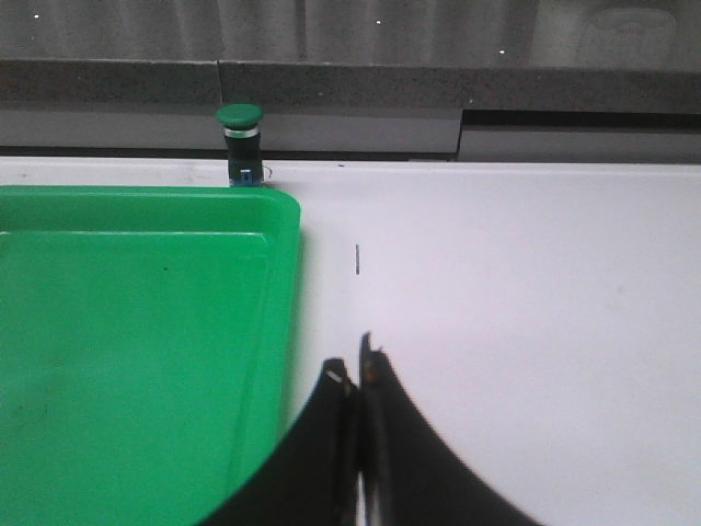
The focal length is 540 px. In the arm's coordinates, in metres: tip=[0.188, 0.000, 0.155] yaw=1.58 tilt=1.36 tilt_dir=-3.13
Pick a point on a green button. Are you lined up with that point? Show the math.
Green button: at (234, 115)
Going straight down, the gripper lands: below the picture
Offset right in the picture ≈ -0.095 m
Offset up in the picture ≈ 0.341 m
Picture right, in the arm's axes = (cos(yaw), sin(yaw)) = (cos(1.58), sin(1.58)) = (-0.009, 1.000)
Picture up, in the arm's axes = (-sin(yaw), cos(yaw)) = (-1.000, -0.009)
Move = offset right · picture right + offset up · picture up = -0.095 · (-0.009, 1.000) + 0.341 · (-1.000, -0.009) = (-0.340, -0.098) m
Target = tip + move = (0.188, 0.000) + (-0.340, -0.098) = (-0.152, -0.098) m
Length of the move = √((-0.340)² + (-0.098)²) = 0.354 m
Lined up (within 0.02 m)? 0.354 ≥ 0.02, so no
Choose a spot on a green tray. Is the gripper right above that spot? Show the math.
Green tray: at (147, 296)
Going straight down, the gripper lands: below the picture
Offset right in the picture ≈ -0.139 m
Offset up in the picture ≈ 0.204 m
Picture right, in the arm's axes = (cos(yaw), sin(yaw)) = (cos(1.58), sin(1.58)) = (-0.009, 1.000)
Picture up, in the arm's axes = (-sin(yaw), cos(yaw)) = (-1.000, -0.009)
Move = offset right · picture right + offset up · picture up = -0.139 · (-0.009, 1.000) + 0.204 · (-1.000, -0.009) = (-0.203, -0.141) m
Target = tip + move = (0.188, 0.000) + (-0.203, -0.141) = (-0.015, -0.141) m
Length of the move = √((-0.203)² + (-0.141)²) = 0.247 m
Lined up (within 0.02 m)? 0.247 ≥ 0.02, so no
